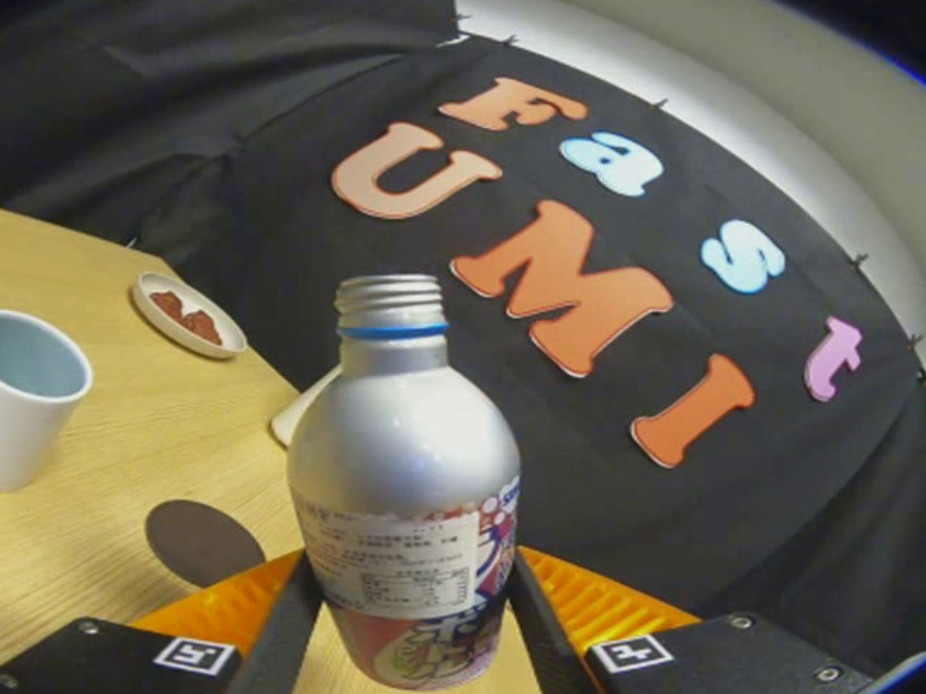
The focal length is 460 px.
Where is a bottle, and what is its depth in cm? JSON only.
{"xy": [404, 489], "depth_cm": 10.0}
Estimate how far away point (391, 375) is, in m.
0.109
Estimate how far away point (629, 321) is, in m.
0.830
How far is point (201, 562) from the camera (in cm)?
24.6
